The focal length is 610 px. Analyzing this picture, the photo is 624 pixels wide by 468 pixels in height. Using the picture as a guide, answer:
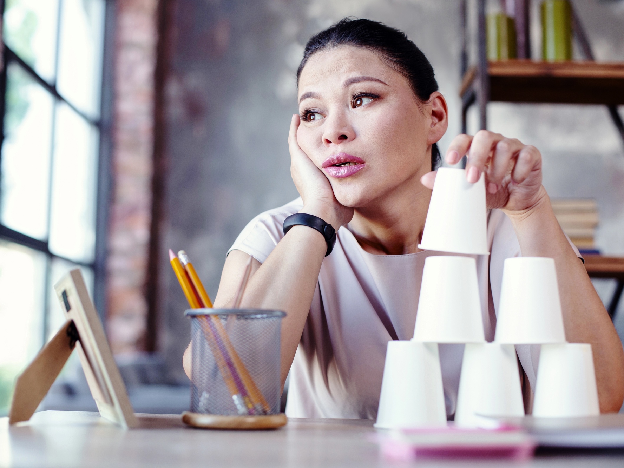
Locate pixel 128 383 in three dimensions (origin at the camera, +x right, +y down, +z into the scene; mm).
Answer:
(-978, 798, 3241)

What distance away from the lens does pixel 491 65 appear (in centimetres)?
216

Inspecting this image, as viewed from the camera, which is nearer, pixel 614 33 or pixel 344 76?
pixel 344 76

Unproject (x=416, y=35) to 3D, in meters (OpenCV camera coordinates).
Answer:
(0.72, -1.35, 4.18)

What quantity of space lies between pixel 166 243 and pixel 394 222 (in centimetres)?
335

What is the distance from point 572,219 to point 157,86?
10.2 ft

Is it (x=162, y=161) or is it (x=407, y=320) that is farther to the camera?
(x=162, y=161)

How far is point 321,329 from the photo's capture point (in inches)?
43.4

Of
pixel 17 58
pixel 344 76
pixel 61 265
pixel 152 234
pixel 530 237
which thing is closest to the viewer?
pixel 530 237

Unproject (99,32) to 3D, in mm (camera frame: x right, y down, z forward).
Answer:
(-1438, -1360, 4102)

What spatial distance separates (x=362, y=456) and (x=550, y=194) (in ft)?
12.4

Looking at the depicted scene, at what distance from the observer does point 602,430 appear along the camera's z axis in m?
0.45

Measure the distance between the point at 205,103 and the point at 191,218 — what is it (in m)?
0.84

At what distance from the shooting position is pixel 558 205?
2160mm

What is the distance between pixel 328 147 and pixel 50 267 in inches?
102

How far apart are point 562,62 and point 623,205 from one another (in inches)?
75.1

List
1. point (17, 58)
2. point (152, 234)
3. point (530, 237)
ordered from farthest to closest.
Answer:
point (152, 234)
point (17, 58)
point (530, 237)

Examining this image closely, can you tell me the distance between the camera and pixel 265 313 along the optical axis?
24.1 inches

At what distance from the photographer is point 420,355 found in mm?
612

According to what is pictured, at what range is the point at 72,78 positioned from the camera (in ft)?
12.0

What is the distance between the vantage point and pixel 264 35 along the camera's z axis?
14.3 ft

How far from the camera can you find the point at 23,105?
9.46 ft

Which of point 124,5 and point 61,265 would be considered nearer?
point 61,265
